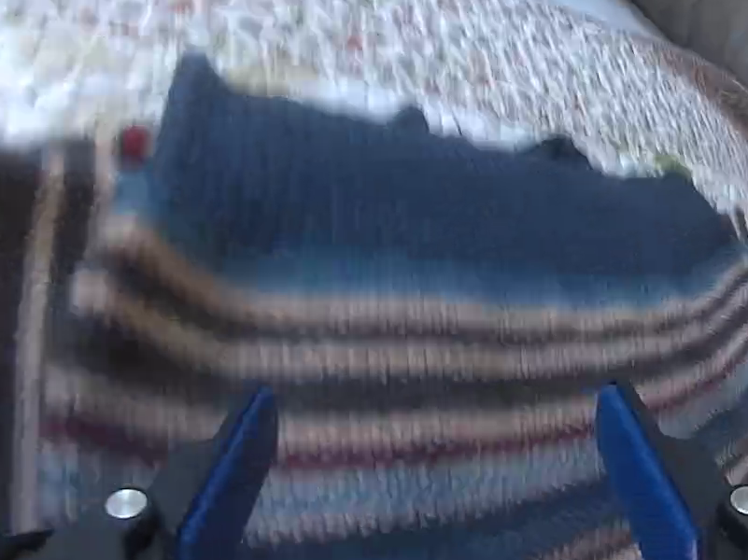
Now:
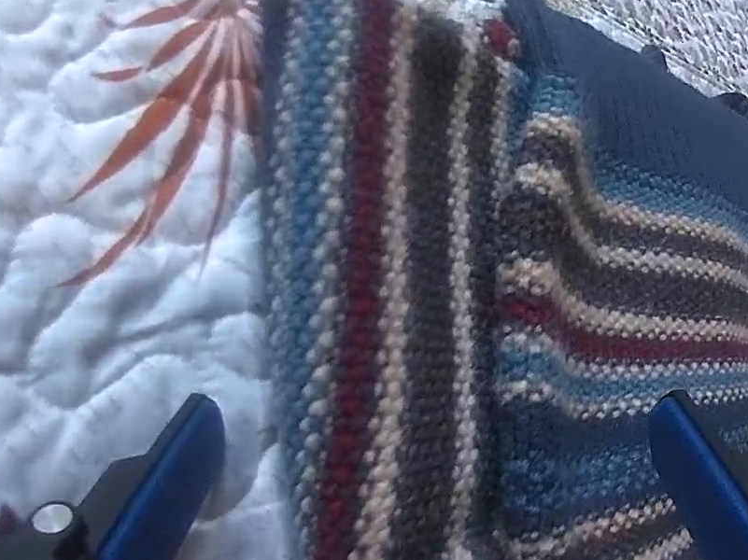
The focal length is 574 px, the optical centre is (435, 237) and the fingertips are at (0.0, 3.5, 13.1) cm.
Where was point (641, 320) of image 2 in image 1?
[286, 431]
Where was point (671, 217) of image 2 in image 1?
[354, 305]
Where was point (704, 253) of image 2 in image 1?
[411, 340]
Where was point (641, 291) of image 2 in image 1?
[292, 397]
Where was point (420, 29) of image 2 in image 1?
out of view
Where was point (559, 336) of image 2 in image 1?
[128, 457]
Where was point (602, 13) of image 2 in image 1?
[357, 79]
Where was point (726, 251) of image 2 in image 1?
[456, 332]
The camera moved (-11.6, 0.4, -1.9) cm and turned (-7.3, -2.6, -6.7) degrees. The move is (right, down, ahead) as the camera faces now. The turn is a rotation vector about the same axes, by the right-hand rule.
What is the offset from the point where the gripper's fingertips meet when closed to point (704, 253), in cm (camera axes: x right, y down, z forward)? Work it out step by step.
Same point in image 1: (411, 340)
Lens distortion: too large to triangulate
Depth ≈ 23.0 cm
Right of the camera ≈ 11.7 cm
Down from the camera ≈ 0.7 cm
From the fingertips = (right, down, depth) - fingertips = (11.7, 0.7, 23.0) - (0.0, 3.5, 13.1) = (11.7, -2.8, 9.9) cm
If I closed now, would that point be between the fingertips? no
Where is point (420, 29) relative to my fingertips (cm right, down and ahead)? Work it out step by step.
Same point in image 1: out of view, so can't triangulate
Depth ≈ 14.1 cm
Right of the camera ≈ -0.4 cm
Down from the camera ≈ -5.4 cm
From the fingertips = (right, down, depth) - fingertips = (-0.4, -5.4, 14.1) - (0.0, 3.5, 13.1) = (-0.4, -8.9, 1.0) cm
If I closed now, would that point be between the fingertips? no
